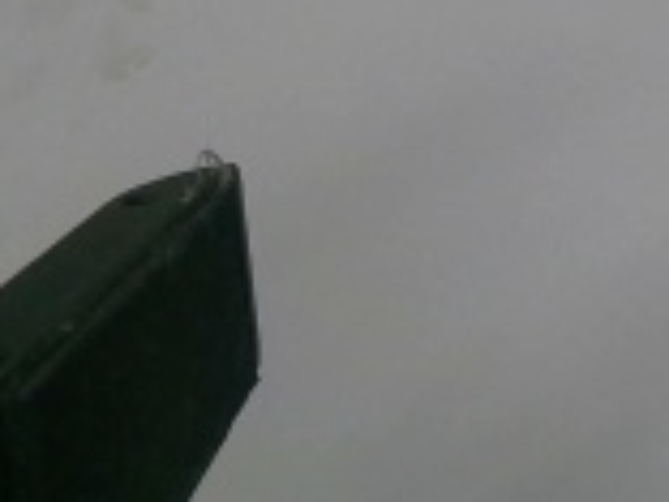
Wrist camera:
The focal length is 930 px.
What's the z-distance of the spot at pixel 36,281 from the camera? 3.1 in
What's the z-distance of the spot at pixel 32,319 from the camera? 2.9 in
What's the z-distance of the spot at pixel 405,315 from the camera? 7.2 in
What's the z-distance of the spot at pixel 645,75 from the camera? 8.0 in
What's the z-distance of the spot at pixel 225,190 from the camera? 3.6 in
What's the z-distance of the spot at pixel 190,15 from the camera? 9.4 in
